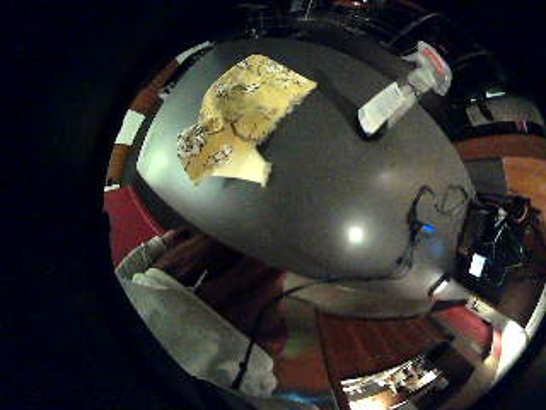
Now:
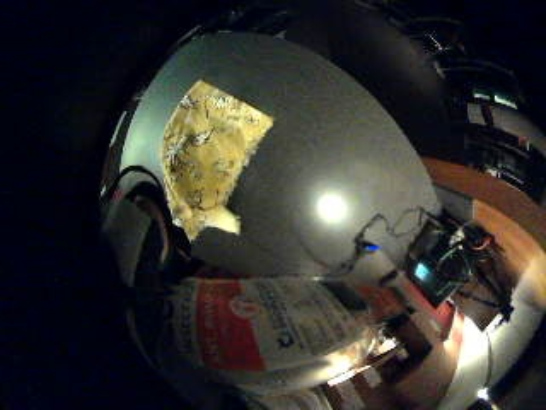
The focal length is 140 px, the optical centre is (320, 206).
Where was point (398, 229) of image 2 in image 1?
[447, 206]
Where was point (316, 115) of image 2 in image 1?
[350, 91]
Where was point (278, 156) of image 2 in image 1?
[322, 115]
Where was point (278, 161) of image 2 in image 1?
[322, 119]
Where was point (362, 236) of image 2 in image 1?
[414, 213]
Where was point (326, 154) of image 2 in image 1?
hidden
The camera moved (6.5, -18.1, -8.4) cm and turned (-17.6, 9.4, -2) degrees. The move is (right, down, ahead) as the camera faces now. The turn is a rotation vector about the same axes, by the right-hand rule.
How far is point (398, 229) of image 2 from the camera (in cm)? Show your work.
Match in image 1: (447, 206)
Lens distortion: too large to triangulate
Depth by eye ≈ 48.6 cm
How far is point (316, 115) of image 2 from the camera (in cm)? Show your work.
Match in image 1: (350, 91)
Lens distortion: too large to triangulate
Depth by eye ≈ 28.0 cm
